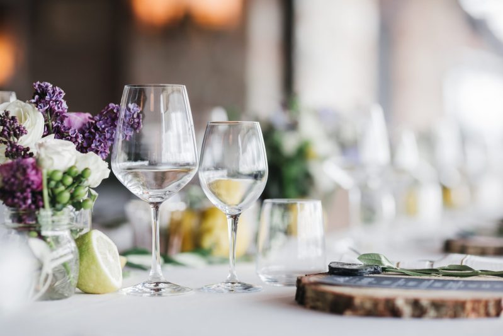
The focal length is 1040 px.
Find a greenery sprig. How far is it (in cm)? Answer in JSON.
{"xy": [68, 189], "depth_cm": 105.2}
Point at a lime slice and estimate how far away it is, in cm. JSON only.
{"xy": [98, 263], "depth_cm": 110.2}
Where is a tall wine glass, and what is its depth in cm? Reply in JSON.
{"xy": [155, 160], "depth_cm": 109.3}
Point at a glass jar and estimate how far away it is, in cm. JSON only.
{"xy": [46, 249], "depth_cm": 102.2}
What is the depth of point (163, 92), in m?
1.106
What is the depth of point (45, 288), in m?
1.037
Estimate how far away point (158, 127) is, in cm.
109.6
